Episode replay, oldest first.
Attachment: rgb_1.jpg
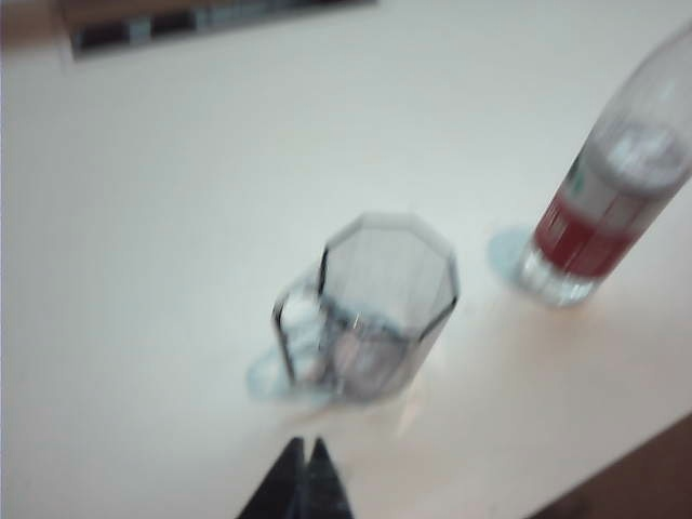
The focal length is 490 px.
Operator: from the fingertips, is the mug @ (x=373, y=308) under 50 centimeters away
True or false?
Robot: True.
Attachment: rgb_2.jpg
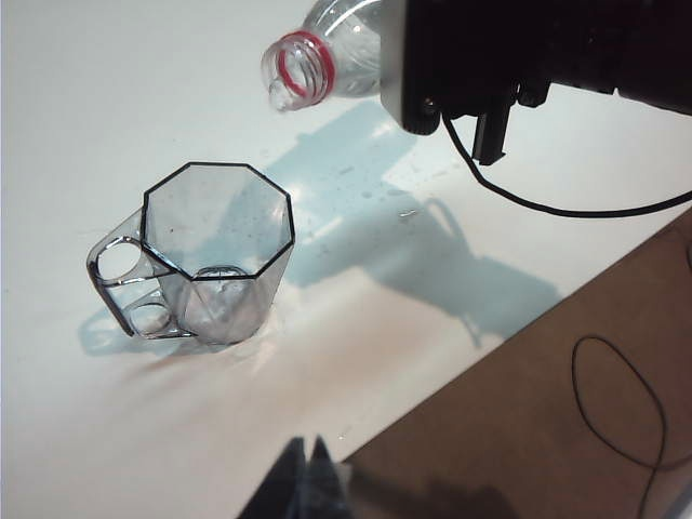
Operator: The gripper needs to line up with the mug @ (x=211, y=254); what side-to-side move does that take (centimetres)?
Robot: Left: 9.9 centimeters.
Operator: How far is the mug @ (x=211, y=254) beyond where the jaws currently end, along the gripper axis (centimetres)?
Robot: 25.2 centimeters.
